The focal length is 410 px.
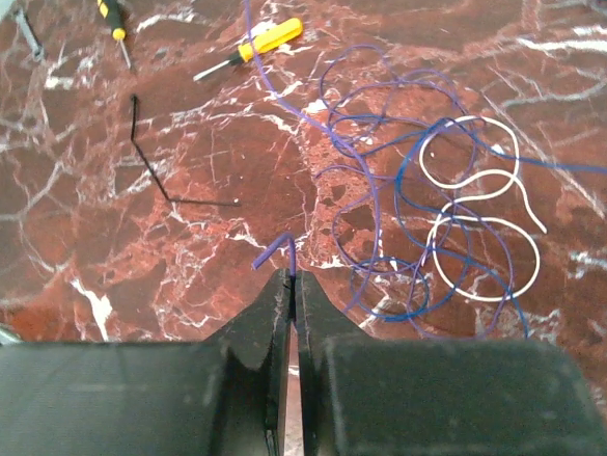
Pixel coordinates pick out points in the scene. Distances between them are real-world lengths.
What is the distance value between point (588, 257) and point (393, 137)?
0.586 ft

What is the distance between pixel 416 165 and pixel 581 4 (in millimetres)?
210

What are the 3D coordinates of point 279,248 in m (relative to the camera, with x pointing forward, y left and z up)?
(0.363, 0.021, -0.018)

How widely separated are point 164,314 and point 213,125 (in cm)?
20.2

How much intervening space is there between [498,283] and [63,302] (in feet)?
1.333

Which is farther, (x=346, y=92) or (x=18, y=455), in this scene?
(x=346, y=92)

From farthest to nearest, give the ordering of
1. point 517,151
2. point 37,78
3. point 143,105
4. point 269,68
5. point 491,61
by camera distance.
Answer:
point 37,78
point 143,105
point 269,68
point 491,61
point 517,151

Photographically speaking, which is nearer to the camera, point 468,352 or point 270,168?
point 468,352

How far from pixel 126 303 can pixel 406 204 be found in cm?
27.8

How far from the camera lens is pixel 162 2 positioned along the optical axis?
0.532 meters

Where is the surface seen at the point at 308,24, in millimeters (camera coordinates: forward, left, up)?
(447, -6, 224)

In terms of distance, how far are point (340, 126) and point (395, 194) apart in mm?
90

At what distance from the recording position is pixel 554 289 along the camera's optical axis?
29.3cm

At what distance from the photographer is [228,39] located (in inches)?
18.63

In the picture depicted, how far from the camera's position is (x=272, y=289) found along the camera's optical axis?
0.389 feet

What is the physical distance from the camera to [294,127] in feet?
1.327

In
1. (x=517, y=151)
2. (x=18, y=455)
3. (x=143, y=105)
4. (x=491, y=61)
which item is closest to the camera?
(x=18, y=455)

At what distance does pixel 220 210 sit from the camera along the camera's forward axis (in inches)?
15.56

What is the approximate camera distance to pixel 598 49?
34.6cm

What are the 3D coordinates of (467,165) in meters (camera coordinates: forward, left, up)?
(0.342, -0.137, 0.052)

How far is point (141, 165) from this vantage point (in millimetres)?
444

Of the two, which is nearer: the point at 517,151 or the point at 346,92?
the point at 517,151

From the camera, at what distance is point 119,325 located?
382mm
